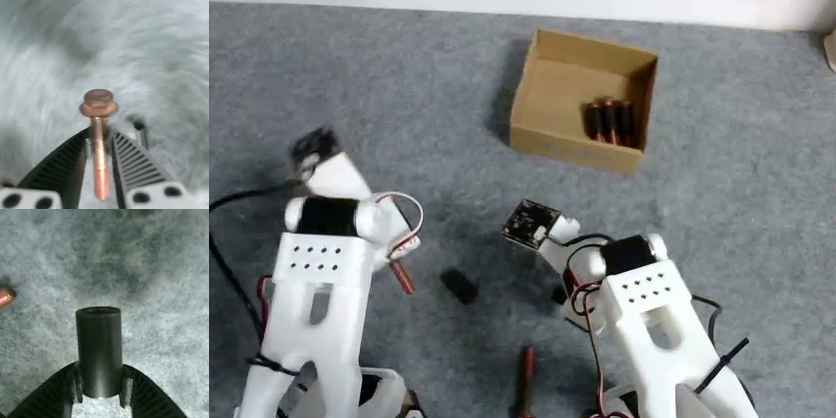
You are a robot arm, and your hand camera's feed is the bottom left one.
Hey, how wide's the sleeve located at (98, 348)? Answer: Roughly 1.9 cm.
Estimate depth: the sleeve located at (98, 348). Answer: I'd estimate 10.9 cm.
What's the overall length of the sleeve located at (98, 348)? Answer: Probably 4.0 cm.
